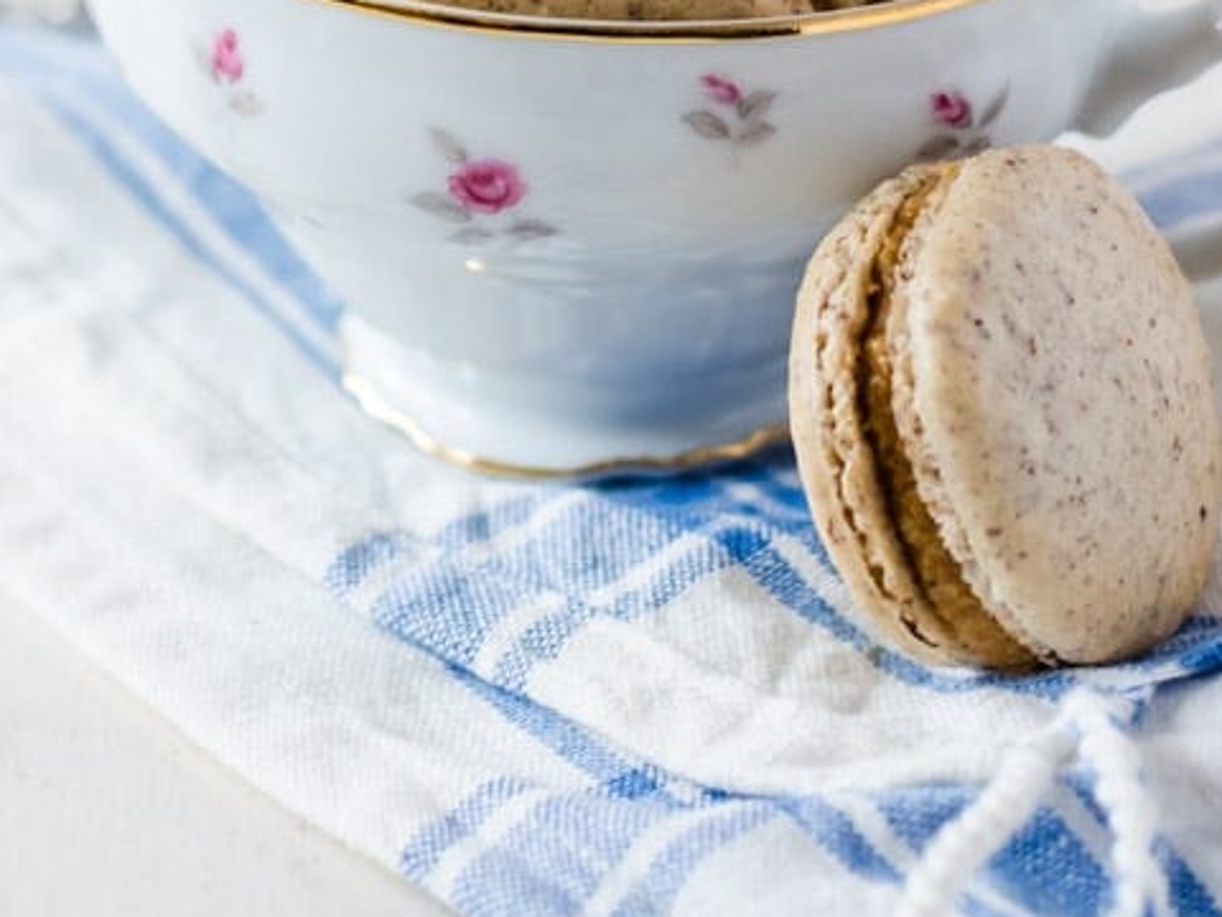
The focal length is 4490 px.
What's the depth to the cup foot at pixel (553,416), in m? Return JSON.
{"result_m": 0.397}
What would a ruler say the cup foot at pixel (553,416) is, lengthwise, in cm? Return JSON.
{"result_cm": 3.9}
